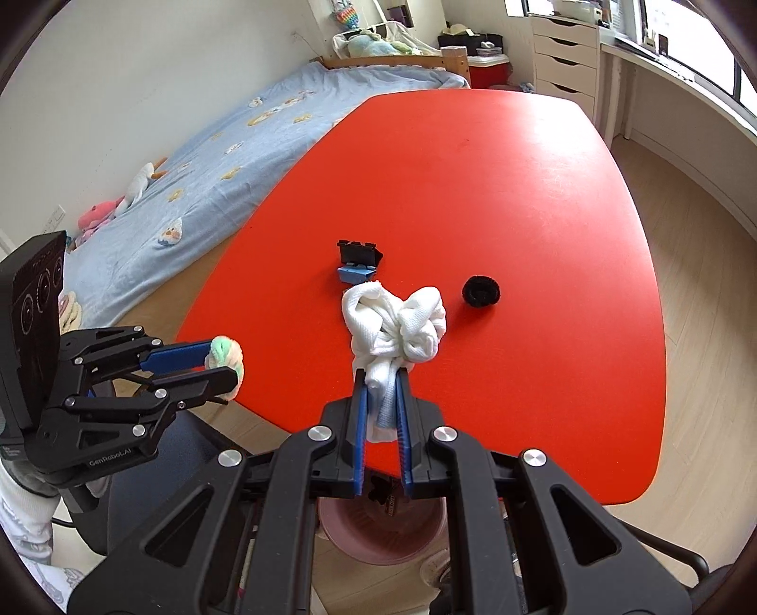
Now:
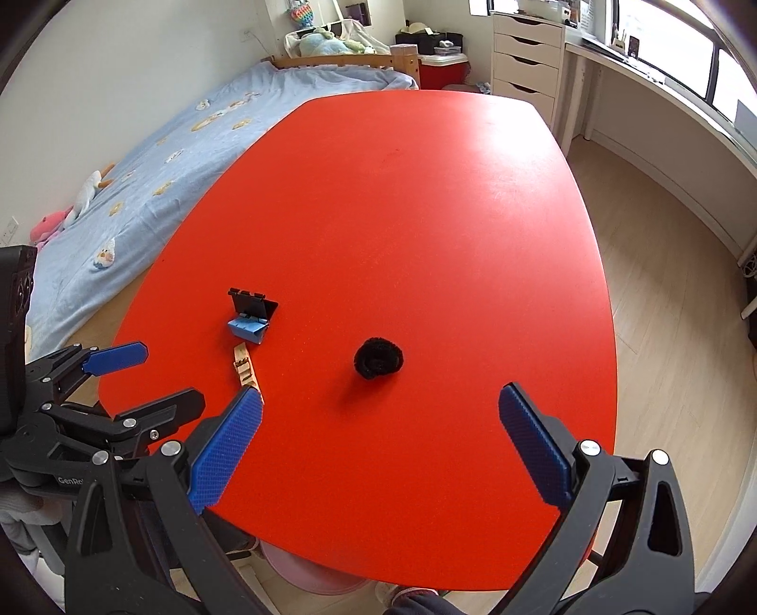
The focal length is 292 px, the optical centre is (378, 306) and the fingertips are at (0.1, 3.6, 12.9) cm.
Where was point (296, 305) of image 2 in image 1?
[397, 258]
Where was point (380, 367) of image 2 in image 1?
[484, 297]
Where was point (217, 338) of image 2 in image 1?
[322, 287]
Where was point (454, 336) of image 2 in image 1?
[536, 281]
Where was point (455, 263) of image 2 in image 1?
[530, 229]
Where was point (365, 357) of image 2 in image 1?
[472, 289]
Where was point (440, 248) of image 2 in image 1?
[516, 217]
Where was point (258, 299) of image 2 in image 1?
[369, 247]
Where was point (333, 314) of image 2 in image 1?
[435, 263]
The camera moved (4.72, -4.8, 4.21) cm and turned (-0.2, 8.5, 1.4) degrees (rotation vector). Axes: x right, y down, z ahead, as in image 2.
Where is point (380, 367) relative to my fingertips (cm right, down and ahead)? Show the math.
Same point in image 1: (484, 297)
Lens distortion: small
Corrected for the turn = (484, 297) rotated by (0.2, -8.5, -1.4) degrees = (437, 294)
Shift in y = 294 − 367 = -73 px
Pixels from centre = 294 − 306 = -12 px
Depth = (focal length × move down − pixels from centre × move ahead) / shift = (292 × (-4.8) − (-12) × 4.21) / (-73) = (-1401.6 − (-50.52)) / (-73) = -1351.08 / (-73) = 18.5 cm
Right of the camera = (x − centre x) × depth / focal length = (380 − 378) × 18.5 / 292 = 0.1 cm
Down from the camera = (y − centre y) × depth / focal length = (367 − 306) × 18.5 / 292 = 3.9 cm
From the fingertips = (right, down, depth) − fingertips = (0.1, 3.9, 18.5) − (0.1, 3.6, 12.9) = (0.0, 0.3, 5.6) cm
Would closing now pinch that exact spot? no
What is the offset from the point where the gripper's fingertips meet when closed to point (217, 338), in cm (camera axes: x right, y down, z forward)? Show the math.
Same point in image 1: (322, 287)
Lens distortion: too large to triangulate
Estimated depth ≈ 23.4 cm
Right of the camera ≈ -14.5 cm
Down from the camera ≈ 2.9 cm
From the fingertips = (right, down, depth) − fingertips = (-14.5, 2.9, 23.4) − (0.1, 3.6, 12.9) = (-14.6, -0.7, 10.5) cm
Would closing now pinch that exact spot? no
